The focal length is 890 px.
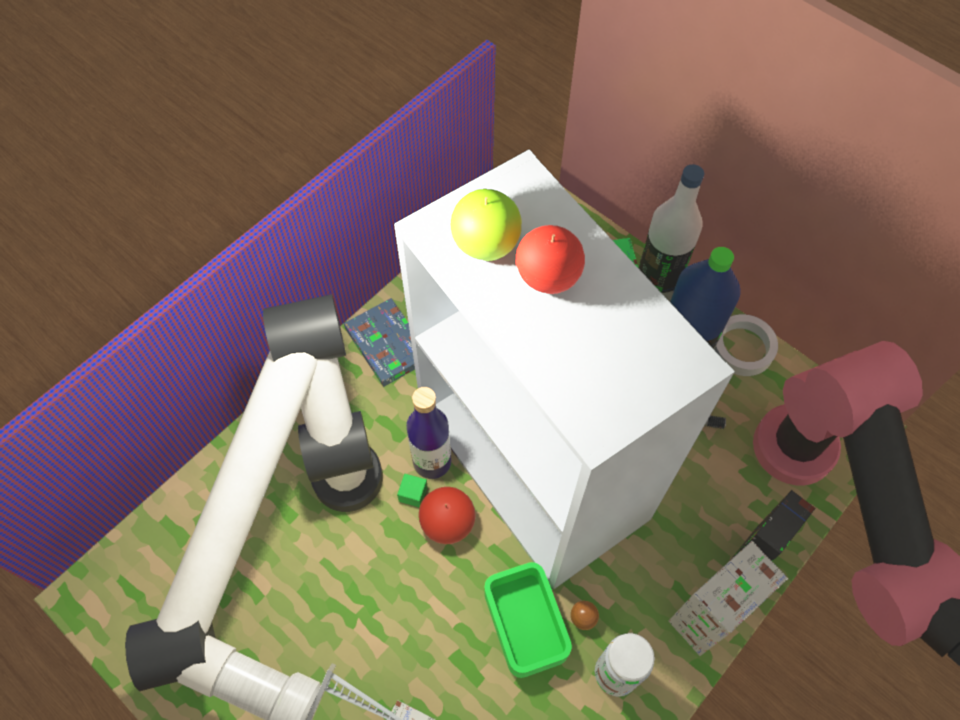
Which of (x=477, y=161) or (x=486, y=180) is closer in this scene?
(x=486, y=180)

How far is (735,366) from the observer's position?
1.433 meters

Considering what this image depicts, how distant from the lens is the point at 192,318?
4.321ft

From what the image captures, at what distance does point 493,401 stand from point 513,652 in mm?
369

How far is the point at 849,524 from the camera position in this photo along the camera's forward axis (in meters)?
2.192

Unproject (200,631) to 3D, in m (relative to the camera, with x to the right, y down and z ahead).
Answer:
(-0.341, 0.331, 1.091)

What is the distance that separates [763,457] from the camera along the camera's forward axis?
4.454ft

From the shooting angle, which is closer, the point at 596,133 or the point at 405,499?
the point at 405,499

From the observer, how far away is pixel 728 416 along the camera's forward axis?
55.80 inches

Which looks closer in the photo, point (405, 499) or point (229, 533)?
point (229, 533)

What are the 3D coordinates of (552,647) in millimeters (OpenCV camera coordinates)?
(102, 403, 1251)

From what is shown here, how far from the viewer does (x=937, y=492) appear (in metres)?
2.230

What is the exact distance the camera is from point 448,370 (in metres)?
1.171

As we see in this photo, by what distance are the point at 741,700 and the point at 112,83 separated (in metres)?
2.557

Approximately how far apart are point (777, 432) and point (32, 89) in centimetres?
258.2

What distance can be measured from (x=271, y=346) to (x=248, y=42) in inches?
85.14

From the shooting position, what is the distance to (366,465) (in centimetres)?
123.2
